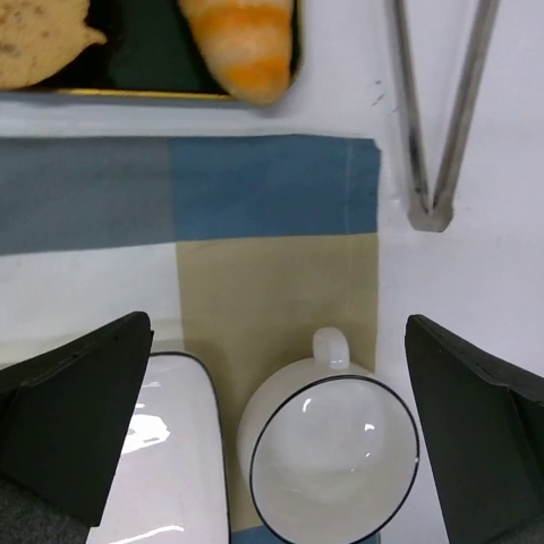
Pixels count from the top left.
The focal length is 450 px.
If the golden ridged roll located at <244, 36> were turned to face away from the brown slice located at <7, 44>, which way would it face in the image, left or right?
right
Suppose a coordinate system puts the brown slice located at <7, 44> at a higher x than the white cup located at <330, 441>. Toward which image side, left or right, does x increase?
left
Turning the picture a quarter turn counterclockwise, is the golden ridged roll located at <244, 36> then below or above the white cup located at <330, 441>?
below
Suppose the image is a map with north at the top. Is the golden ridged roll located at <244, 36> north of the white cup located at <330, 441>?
yes
